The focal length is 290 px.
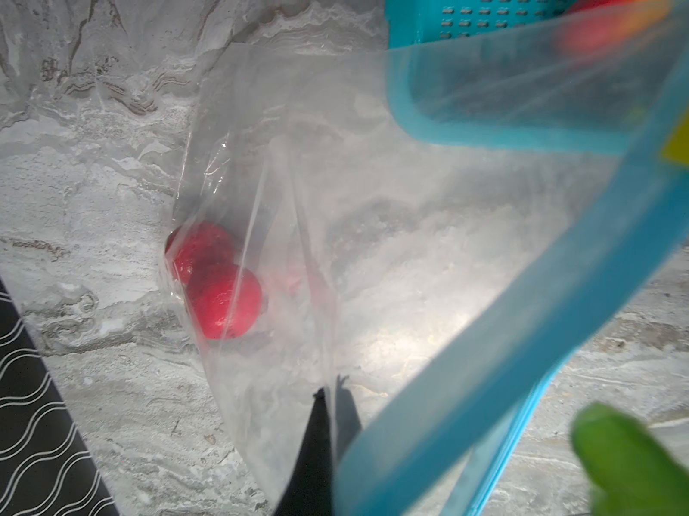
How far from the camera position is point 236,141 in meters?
0.281

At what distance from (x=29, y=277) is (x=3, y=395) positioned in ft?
0.521

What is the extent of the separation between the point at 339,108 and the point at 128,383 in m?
0.393

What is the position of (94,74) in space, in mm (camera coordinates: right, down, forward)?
(-249, -172, 272)

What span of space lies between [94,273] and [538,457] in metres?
0.544

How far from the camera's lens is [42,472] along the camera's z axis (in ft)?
1.273

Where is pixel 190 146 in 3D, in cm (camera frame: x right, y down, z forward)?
(-15.7, -10.6, 28.5)

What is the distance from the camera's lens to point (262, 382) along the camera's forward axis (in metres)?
0.346

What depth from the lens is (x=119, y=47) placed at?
0.265 metres

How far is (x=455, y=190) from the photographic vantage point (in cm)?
28.1

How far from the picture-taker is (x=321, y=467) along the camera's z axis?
2.59 inches

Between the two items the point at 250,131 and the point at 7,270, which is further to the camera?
the point at 7,270

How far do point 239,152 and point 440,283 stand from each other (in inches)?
9.49

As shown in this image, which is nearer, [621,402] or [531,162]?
[531,162]

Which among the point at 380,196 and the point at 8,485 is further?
the point at 8,485

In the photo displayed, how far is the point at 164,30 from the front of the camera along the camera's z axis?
259 millimetres

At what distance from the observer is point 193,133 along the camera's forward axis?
28.1cm
